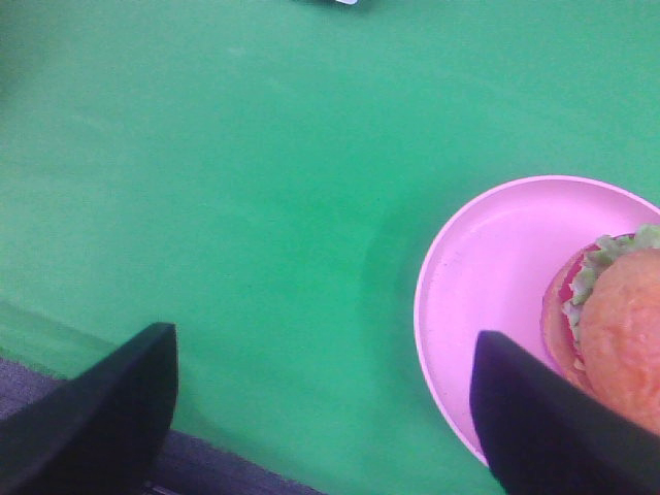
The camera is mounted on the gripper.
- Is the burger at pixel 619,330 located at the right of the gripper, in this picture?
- Yes.
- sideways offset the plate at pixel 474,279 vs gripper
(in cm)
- 10.3 centimetres to the right.
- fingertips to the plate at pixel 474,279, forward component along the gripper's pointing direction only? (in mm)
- ~213 millimetres.
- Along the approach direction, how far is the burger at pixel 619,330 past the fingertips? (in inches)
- ~4.7 inches.
